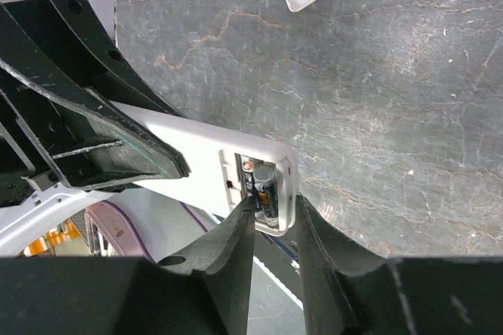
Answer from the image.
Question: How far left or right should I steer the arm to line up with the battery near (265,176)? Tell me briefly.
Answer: 0.4 cm left, more or less.

